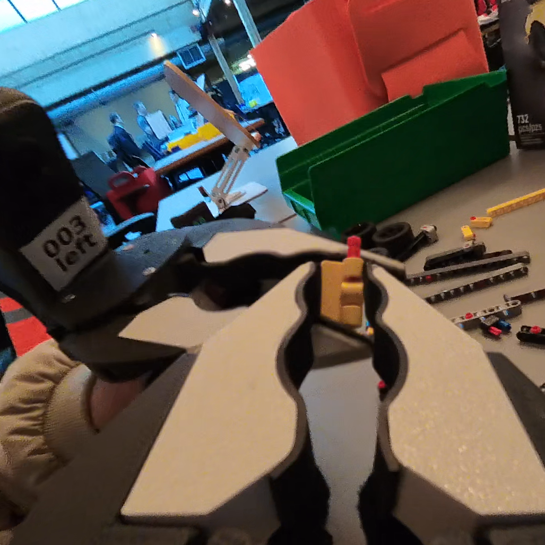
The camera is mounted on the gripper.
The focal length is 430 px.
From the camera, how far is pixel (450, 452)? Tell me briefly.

In this image, the depth of pixel (450, 452) is roughly 6.5cm.

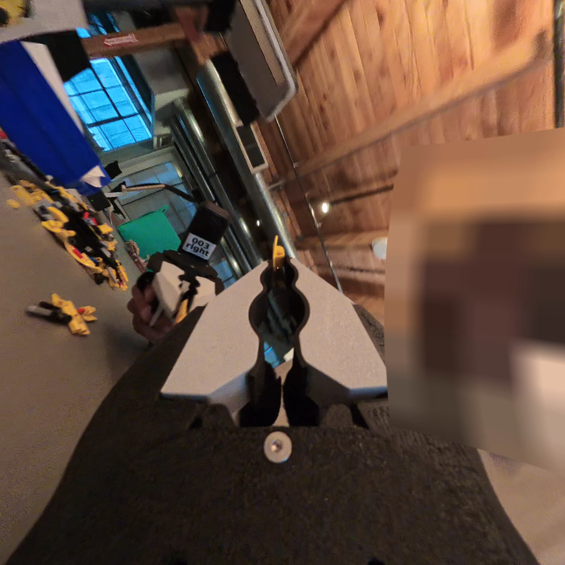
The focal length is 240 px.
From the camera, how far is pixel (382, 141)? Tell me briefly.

In this image, the depth of pixel (382, 141) is roughly 269.2cm.

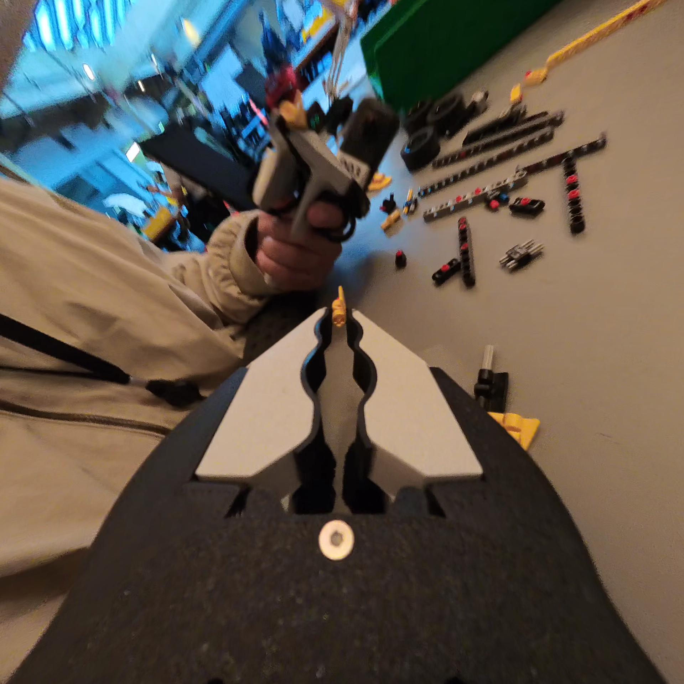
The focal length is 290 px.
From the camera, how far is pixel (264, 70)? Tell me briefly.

In this image, the depth of pixel (264, 70) is roughly 429.9cm.

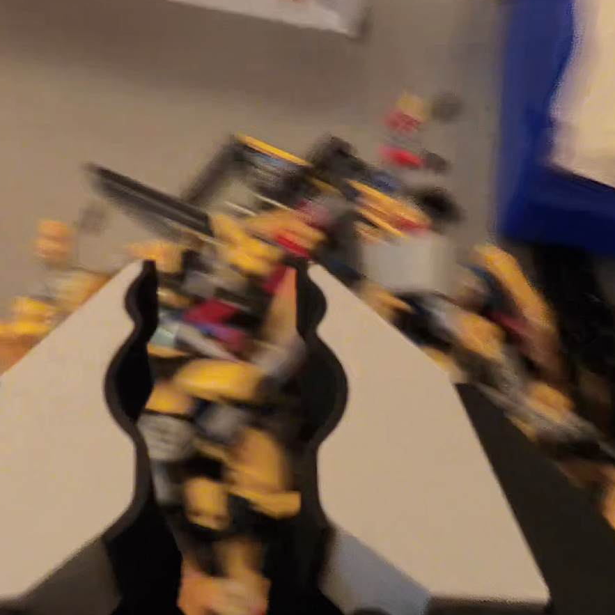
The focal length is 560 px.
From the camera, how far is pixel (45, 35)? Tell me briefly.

In this image, the depth of pixel (45, 35) is roughly 31.9cm.

